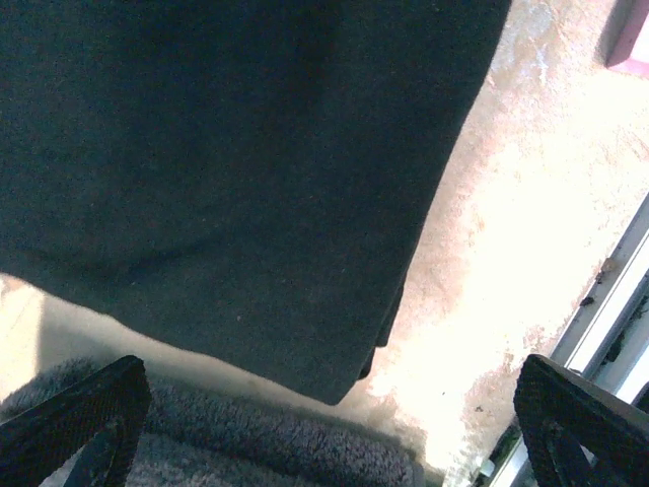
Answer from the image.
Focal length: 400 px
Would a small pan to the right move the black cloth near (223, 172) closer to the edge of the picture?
Yes.

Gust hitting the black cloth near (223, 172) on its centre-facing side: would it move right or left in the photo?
Left.

